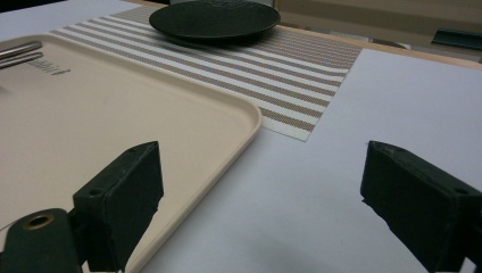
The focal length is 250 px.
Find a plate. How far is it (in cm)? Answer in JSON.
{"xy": [214, 19], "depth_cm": 41.9}
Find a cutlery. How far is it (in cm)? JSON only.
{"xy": [19, 50], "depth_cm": 32.6}
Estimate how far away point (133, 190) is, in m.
0.074
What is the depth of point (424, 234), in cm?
7.0
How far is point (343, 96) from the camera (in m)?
0.258
